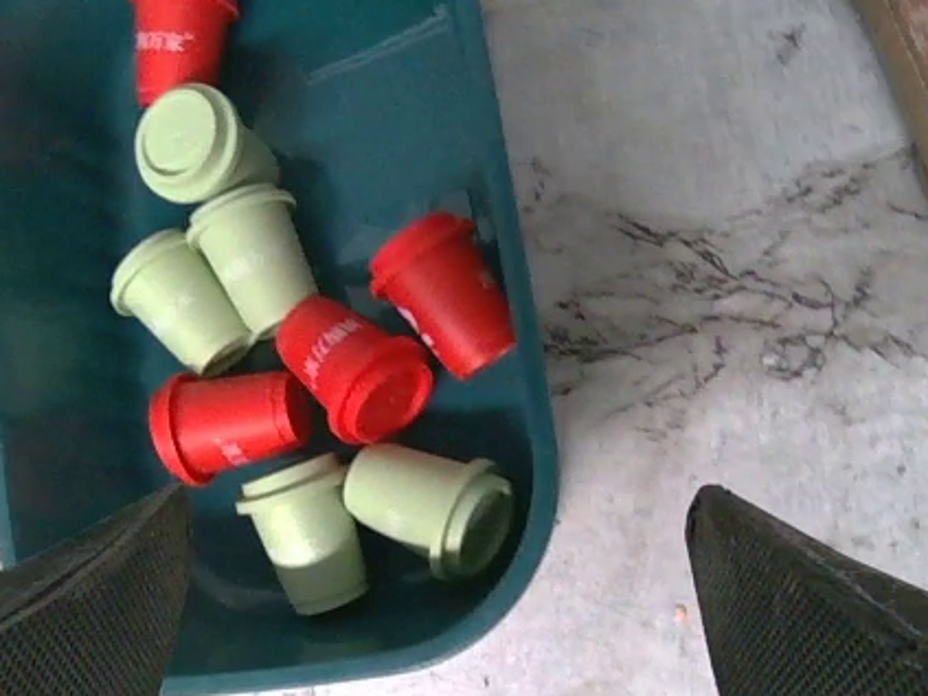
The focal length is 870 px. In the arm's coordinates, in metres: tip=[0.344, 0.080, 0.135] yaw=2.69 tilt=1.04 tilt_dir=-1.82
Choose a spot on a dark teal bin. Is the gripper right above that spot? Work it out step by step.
Dark teal bin: at (363, 58)
Where the gripper would land: (560, 518)
Gap right in the picture ≈ -0.063 m
Gap up in the picture ≈ 0.154 m
Picture right, in the arm's axes = (cos(yaw), sin(yaw)) = (cos(2.69), sin(2.69)) = (-0.900, 0.436)
Picture up, in the arm's axes = (-sin(yaw), cos(yaw)) = (-0.436, -0.900)
Move = gap right × picture right + gap up × picture up = -0.063 × (-0.900, 0.436) + 0.154 × (-0.436, -0.900) = (-0.010, -0.166) m
Target = tip + move = (0.344, 0.080) + (-0.010, -0.166) = (0.334, -0.086) m
Length of the move = √((-0.010)² + (-0.166)²) = 0.166 m
Lined up (within 0.02 m)? 0.166 ≥ 0.02, so no
